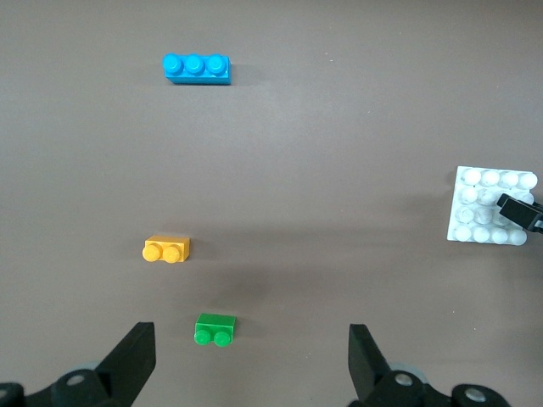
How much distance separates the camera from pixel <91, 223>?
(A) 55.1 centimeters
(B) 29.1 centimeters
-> (A) 55.1 centimeters
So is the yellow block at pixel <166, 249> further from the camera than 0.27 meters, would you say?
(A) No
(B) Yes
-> (B) Yes
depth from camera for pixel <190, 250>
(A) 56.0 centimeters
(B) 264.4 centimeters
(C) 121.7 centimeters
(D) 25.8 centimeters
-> (A) 56.0 centimeters
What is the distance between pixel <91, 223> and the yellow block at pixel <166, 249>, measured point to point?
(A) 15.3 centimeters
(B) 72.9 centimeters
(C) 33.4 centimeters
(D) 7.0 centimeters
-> (A) 15.3 centimeters
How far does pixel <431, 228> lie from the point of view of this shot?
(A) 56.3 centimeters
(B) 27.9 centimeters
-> (A) 56.3 centimeters
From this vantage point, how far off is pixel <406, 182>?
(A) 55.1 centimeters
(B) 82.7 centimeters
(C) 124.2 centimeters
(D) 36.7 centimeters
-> (A) 55.1 centimeters
